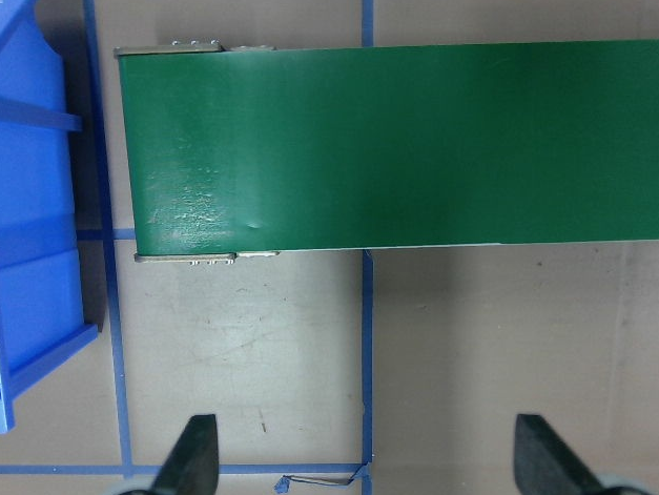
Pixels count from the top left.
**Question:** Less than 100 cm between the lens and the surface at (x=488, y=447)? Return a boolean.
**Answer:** True

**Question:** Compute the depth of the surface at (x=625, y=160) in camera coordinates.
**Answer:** 37.2 cm.

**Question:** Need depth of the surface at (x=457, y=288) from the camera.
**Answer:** 45.9 cm.

